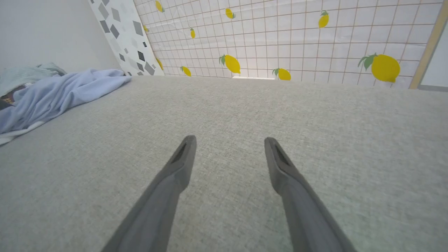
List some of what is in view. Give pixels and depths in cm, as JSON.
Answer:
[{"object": "wall", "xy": [280, 35], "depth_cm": 67.1}]

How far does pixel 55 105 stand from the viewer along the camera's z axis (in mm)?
292

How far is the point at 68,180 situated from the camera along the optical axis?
15.0cm

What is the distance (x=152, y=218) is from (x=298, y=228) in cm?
5.3

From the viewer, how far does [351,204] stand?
0.092 m

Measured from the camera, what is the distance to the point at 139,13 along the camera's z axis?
3.239 ft

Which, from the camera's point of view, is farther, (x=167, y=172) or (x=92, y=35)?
(x=92, y=35)

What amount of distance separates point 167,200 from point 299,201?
5.3 cm

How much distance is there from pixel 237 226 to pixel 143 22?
4.081ft

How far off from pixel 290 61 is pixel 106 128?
0.703 m

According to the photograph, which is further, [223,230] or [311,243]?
[223,230]

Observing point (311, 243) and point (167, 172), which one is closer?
point (311, 243)

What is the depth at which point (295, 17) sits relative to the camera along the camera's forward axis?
1.990 ft

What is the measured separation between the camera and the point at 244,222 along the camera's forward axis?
95 millimetres

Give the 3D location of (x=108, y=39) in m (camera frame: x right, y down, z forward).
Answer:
(-0.918, -0.685, 1.330)

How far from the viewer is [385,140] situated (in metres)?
0.125

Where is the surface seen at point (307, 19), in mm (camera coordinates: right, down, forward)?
(293, -372, 590)

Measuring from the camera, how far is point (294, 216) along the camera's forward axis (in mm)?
66
